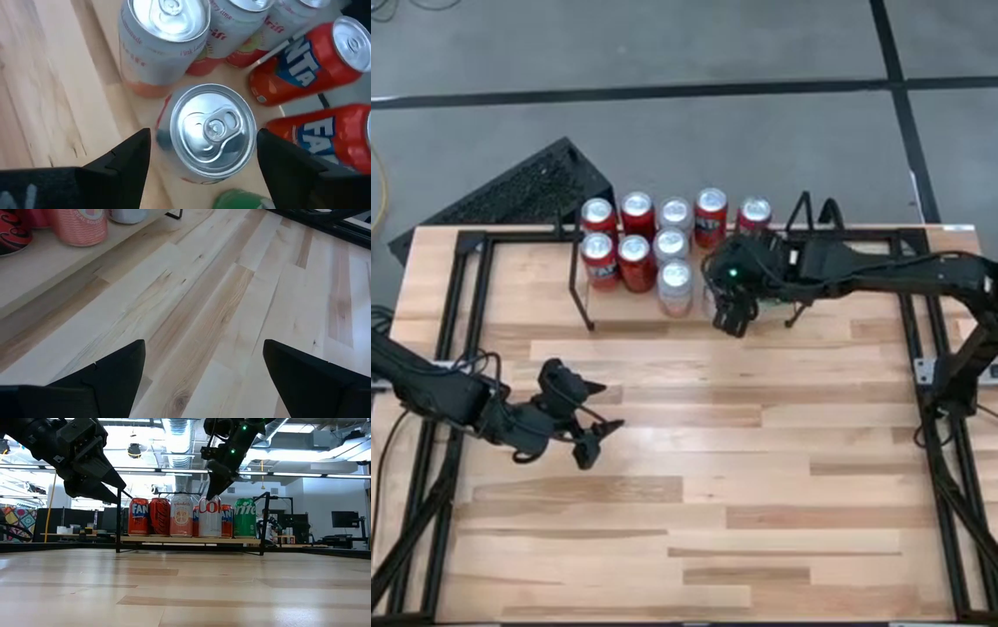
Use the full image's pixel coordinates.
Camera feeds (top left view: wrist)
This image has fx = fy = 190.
What's the range from the camera to the silver can at x=212, y=130? Reply in plain English.
=> 11 centimeters, roughly.
